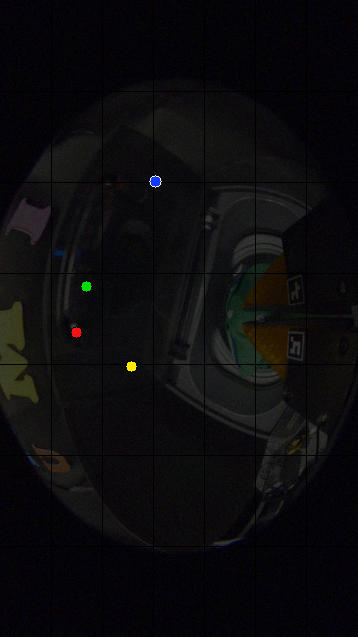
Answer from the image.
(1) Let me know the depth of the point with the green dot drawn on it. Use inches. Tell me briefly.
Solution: Somewhere near 6.2 inches.
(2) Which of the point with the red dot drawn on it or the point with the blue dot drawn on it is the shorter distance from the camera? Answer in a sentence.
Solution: It looks like the point with the red dot drawn on it is nearer.
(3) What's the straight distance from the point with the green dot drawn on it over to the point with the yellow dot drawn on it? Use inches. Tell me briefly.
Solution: Roughly 5.9 inches.
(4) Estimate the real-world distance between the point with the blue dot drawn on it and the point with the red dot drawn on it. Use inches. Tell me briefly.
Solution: 10.0 inches or so.
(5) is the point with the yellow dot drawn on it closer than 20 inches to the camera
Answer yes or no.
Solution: Yes.
